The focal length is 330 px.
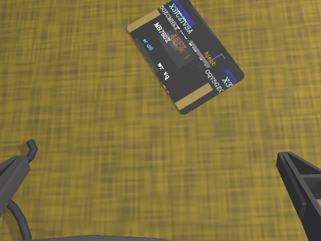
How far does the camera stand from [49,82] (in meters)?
0.26

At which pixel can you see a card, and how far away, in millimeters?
(184,54), 247 millimeters

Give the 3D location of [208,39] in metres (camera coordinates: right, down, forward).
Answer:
(0.037, -0.061, 0.247)

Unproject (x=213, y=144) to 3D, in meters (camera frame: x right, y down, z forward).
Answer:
(0.037, 0.016, 0.227)

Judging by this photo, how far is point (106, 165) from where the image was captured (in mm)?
234

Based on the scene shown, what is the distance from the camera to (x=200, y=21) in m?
0.25

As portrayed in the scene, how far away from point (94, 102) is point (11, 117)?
0.207ft

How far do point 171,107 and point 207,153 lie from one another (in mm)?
42

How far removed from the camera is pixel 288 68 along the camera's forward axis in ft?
0.77

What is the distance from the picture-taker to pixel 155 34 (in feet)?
0.83

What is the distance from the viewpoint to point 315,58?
23.3 cm

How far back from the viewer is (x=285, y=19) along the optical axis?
244 millimetres

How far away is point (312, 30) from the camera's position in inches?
9.39
